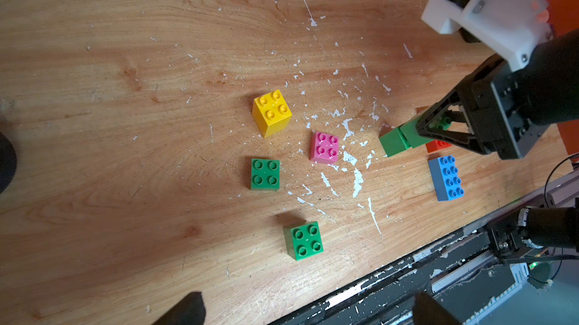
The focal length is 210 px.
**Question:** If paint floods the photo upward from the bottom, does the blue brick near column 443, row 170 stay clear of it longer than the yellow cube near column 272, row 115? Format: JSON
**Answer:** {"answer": "no"}

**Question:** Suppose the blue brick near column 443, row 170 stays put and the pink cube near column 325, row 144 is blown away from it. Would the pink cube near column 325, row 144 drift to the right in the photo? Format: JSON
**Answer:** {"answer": "no"}

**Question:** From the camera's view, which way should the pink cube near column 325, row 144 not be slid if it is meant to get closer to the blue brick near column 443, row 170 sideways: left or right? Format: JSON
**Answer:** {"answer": "left"}

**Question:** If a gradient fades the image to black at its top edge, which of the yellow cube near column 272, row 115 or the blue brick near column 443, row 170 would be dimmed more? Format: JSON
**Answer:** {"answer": "the yellow cube"}

